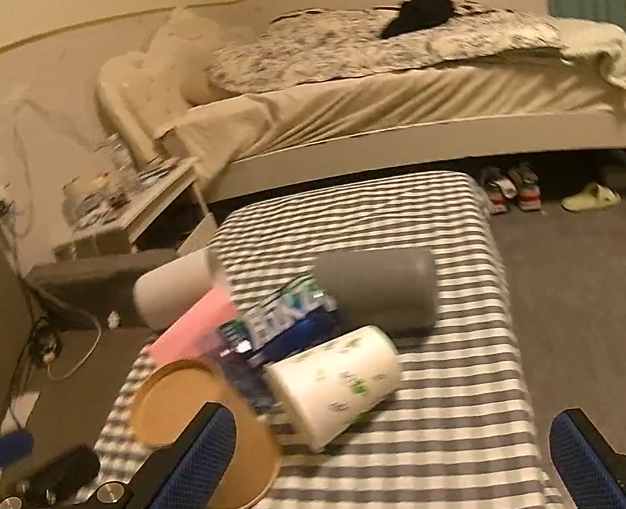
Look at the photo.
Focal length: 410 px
**Can you tell how much farther the camera is from the spot at pixel 573,124 than from the spot at pixel 241,260?
1: 137.0 inches
2: 74.5 inches
3: 40.5 inches
4: 22.0 inches**
4

**Estimate depth: the spot at pixel 513,86.
1: 44.5 inches
2: 62.5 inches**
1

**Estimate, in the real 3D scene, the distance from the spot at pixel 573,124 to the spot at pixel 513,86.
1: 9.5 inches
2: 3.5 inches
3: 5.7 inches
4: 2.1 inches**
1

